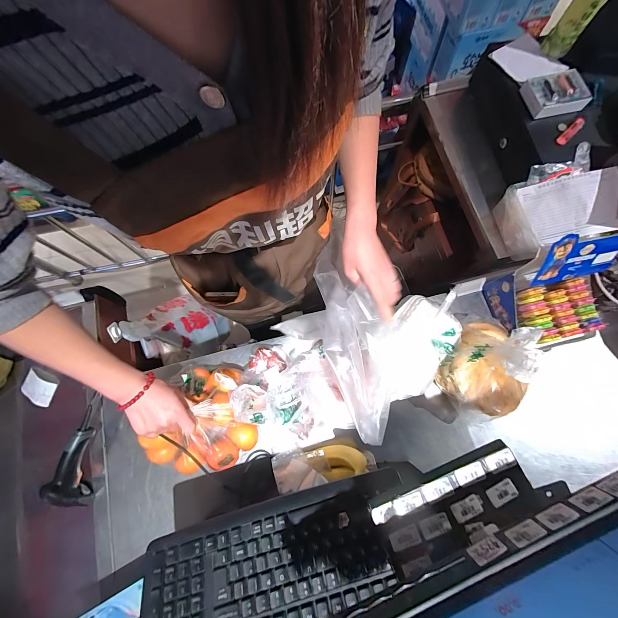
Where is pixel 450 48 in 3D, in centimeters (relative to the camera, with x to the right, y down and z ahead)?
(53.5, -98.4, 104.6)

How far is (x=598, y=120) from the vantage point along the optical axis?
2.123 feet

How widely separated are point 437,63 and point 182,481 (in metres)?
1.68

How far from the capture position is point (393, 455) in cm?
58.7

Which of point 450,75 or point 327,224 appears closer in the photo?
point 327,224

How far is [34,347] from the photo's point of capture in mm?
364

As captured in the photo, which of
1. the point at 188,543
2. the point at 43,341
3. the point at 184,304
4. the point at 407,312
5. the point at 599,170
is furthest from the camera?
the point at 184,304

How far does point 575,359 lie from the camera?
690 mm

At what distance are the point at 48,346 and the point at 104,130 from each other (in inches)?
12.84

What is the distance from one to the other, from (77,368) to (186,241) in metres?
0.28

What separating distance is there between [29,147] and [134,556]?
0.72 m

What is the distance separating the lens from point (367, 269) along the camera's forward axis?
0.43 meters

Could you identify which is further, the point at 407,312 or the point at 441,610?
the point at 407,312

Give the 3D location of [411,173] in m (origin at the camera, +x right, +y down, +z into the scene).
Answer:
(0.366, -0.482, 0.983)

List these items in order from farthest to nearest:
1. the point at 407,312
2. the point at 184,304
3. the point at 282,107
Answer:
the point at 184,304, the point at 407,312, the point at 282,107

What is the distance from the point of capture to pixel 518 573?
0.24 m

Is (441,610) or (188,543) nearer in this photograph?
(441,610)

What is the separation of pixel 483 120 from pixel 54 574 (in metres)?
1.79

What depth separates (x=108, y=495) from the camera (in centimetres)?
58.4

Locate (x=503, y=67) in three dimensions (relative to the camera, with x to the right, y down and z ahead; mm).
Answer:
(507, -630, 721)

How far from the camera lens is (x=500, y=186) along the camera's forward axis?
2.489 ft

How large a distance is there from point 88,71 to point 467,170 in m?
0.89

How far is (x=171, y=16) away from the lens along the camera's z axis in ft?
0.51
